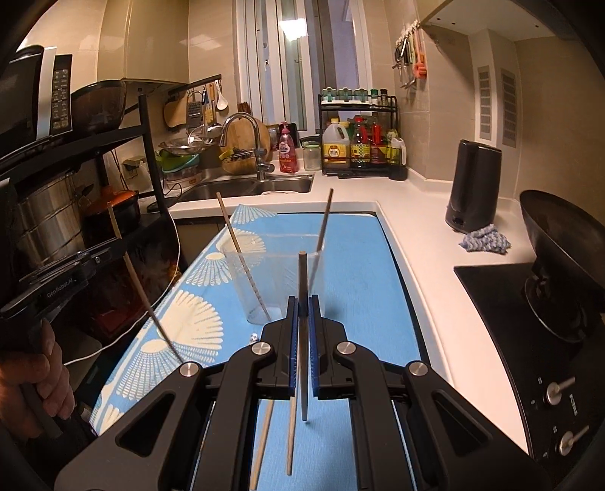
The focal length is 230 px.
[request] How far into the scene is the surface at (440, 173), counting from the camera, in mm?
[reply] 763 millimetres.
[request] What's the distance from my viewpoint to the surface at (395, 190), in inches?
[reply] 33.2 inches.
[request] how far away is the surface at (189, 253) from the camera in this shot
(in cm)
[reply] 95.3 centimetres.
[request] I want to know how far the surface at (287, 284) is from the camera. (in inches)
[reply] 13.4 inches.
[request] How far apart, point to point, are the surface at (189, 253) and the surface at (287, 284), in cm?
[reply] 78.0 centimetres.
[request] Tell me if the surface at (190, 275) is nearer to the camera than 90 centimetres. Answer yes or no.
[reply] Yes.
